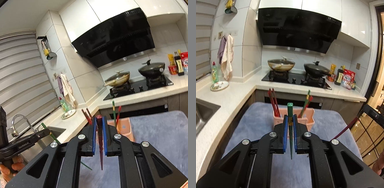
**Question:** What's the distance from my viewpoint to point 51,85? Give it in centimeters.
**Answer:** About 119.1 centimeters.

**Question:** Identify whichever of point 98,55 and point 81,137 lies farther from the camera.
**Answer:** Point 98,55, by depth.

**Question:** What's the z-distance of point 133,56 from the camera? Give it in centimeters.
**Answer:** Around 100.5 centimeters.

